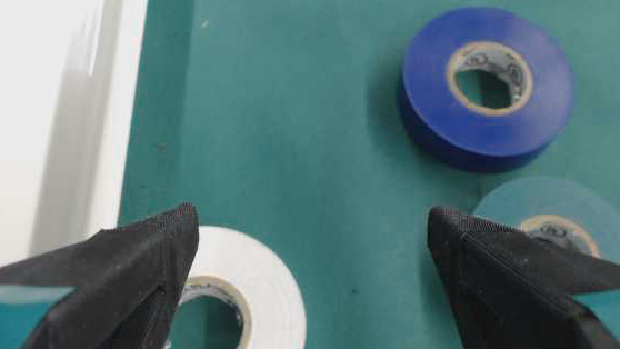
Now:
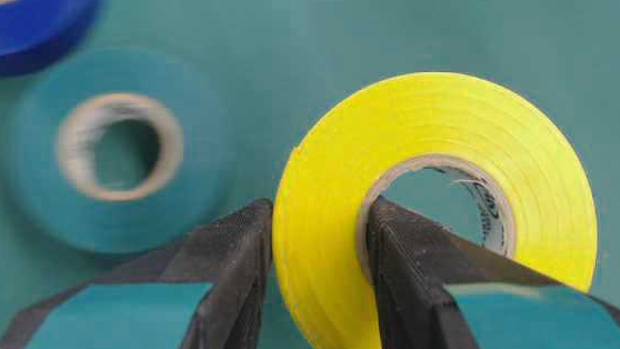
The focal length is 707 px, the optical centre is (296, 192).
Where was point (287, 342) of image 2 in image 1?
out of view
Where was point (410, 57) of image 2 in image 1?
out of view
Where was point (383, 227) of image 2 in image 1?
on the gripper
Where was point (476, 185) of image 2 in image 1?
out of view
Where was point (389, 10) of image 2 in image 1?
out of view
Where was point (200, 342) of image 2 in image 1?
on the gripper
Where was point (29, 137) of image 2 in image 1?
hidden
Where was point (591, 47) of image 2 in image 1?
out of view
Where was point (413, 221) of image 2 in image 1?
on the gripper
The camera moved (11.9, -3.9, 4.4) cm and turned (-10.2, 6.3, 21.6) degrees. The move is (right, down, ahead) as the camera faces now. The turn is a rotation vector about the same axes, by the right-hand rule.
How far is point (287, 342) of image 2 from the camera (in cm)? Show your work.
Match in image 1: out of view, so can't triangulate
Depth by eye ≈ 23.9 cm
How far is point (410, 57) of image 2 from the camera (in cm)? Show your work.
Match in image 1: out of view, so can't triangulate
Depth by eye ≈ 26.5 cm
